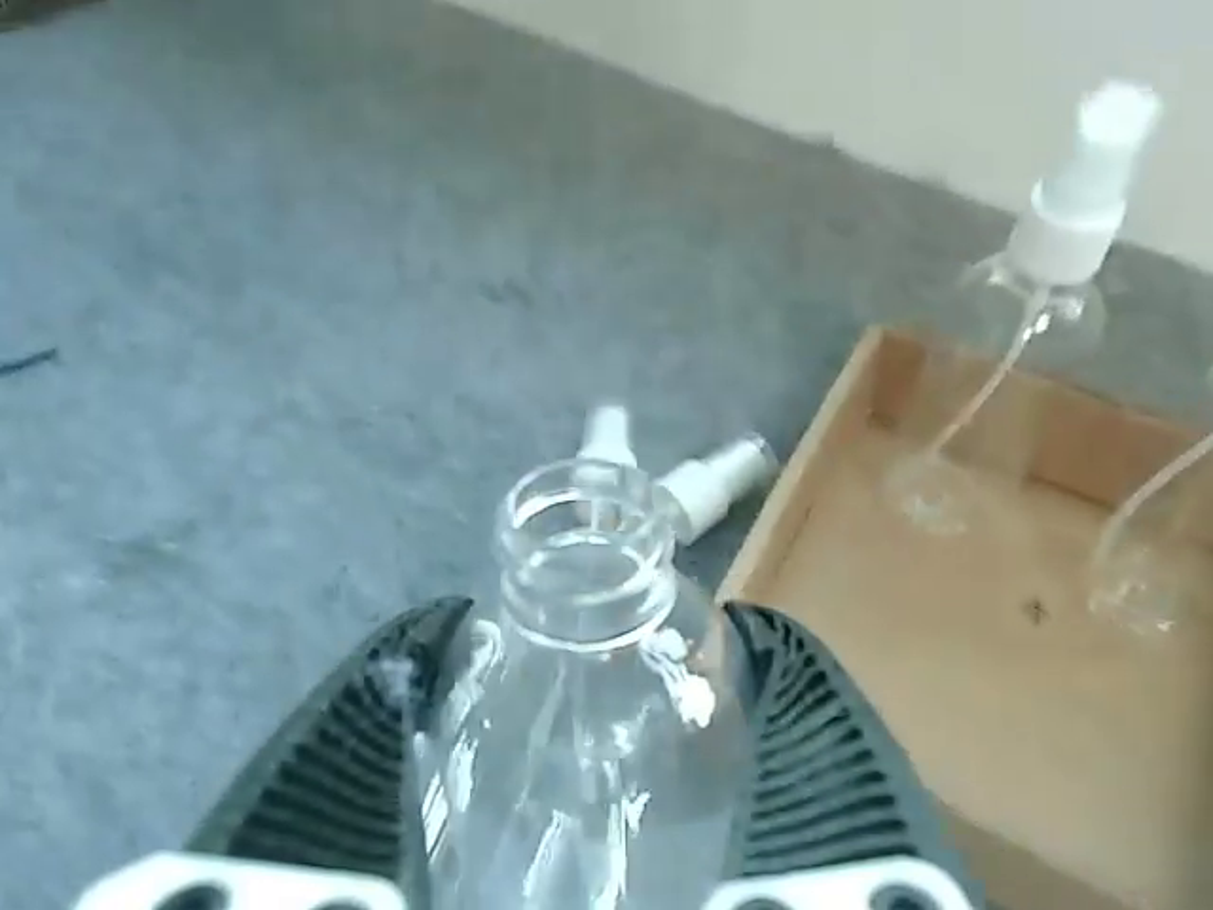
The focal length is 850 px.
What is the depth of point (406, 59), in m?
0.51
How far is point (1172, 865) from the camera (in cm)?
21.9
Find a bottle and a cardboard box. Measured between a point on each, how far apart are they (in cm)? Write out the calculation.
Bottle: pixel (1026, 308), depth ≈ 22.4 cm
Cardboard box: pixel (1054, 728), depth ≈ 24.4 cm
Gap in the image plane ≈ 11.7 cm
Depth gap = 24.4 - 22.4 = 2.0 cm
Total distance = √(gap in the image plane² + depth gap²) = √(11.7² + 2.0²) = 11.9 cm
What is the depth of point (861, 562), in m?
0.28
